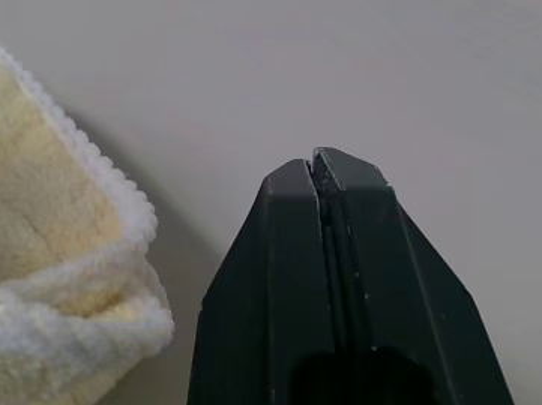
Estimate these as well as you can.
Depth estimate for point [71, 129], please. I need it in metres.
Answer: ~0.164m.
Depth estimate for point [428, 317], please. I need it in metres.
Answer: ~0.063m.
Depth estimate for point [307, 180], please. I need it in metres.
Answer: ~0.083m.
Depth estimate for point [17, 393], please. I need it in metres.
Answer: ~0.096m.
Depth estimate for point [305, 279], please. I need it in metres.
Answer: ~0.066m.
